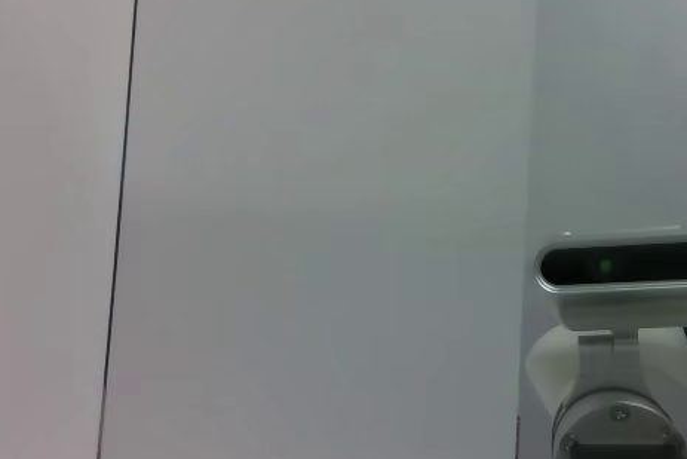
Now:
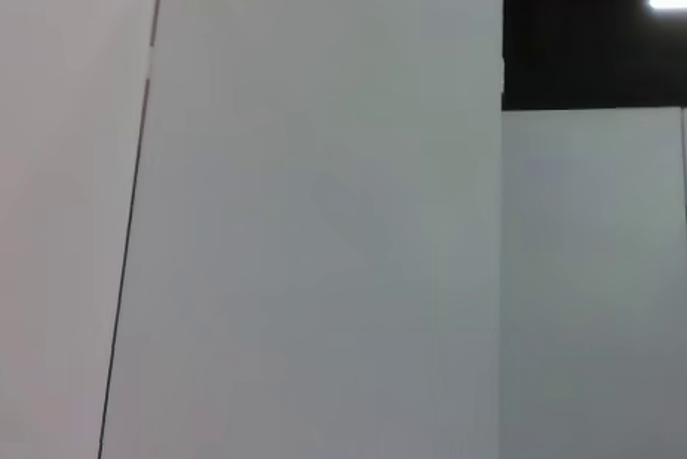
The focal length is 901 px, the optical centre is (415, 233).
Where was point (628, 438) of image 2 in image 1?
[668, 179]
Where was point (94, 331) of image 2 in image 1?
[111, 2]
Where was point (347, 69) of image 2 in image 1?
out of view
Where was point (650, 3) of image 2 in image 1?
out of view
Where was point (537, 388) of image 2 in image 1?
[577, 129]
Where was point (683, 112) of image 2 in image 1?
out of view
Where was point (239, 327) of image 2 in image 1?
[262, 6]
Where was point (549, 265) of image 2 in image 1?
[597, 2]
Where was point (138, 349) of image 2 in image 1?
[159, 27]
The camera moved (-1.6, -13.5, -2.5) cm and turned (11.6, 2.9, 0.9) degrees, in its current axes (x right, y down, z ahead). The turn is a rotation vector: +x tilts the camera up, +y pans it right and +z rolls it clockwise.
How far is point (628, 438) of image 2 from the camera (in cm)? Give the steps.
In image 1: (668, 179)
Lens distortion: small
With the camera's turn undone = (668, 179) rotated by (-11.6, -2.9, -0.9) degrees = (622, 358)
Parallax in y = 358 − 438 = -80 px
Pixels from centre = 358 − 233 = 125 px
Depth = (focal length × move down − pixels from centre × move ahead) / parallax = (901 × (-13.5) − 125 × (-2.5)) / (-80) = (-12163.5 − (-312.5)) / (-80) = -11851 / (-80) = 148.1 cm
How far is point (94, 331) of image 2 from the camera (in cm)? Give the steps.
In image 1: (111, 2)
Lens distortion: small
With the camera's turn undone = (111, 2) rotated by (-11.6, -2.9, -0.9) degrees = (67, 192)
Parallax in y = 192 − 331 = -139 px
Pixels from centre = 192 − 233 = -41 px
Depth = (focal length × move down − pixels from centre × move ahead) / parallax = (901 × (-13.5) − (-41) × (-2.5)) / (-139) = (-12163.5 − 102.5) / (-139) = -12266 / (-139) = 88.2 cm
